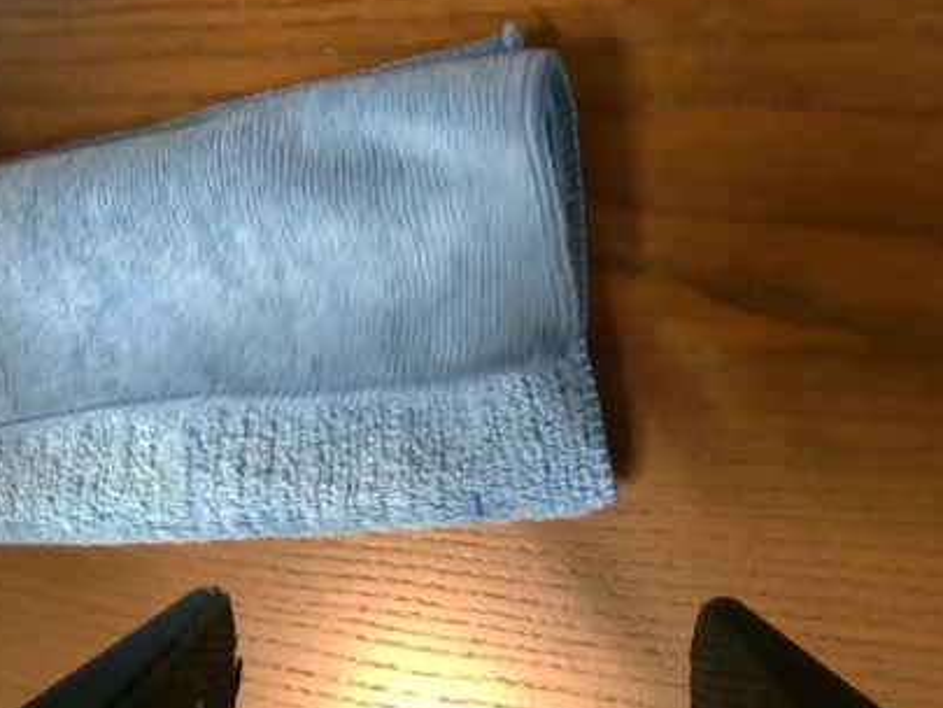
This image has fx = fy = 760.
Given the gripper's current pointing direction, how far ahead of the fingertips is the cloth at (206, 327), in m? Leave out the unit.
0.100
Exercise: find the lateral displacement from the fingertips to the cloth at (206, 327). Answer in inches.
left: 2.5
